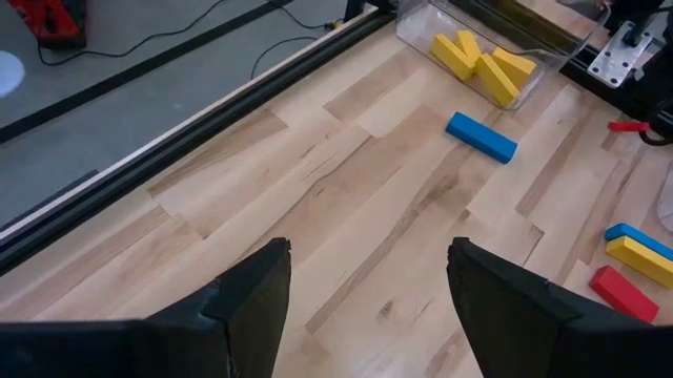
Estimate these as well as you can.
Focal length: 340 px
Operator: Suppose a gust pushed the blue block at <466, 129> rightward in the camera's view. Would that bring it nearer to the red block at <608, 284> side to side?
Robot: yes
Operator: The arm sets a ruler down so it separates the red block at <608, 284> from the blue block at <466, 129>. Which side of the ruler is the red block at <608, 284> on in the image, left or right?
Robot: right
Operator: If the photo is revealed on screen with a downward wipe, which of the red block at <608, 284> or the blue block at <466, 129> shows up first?
Robot: the blue block
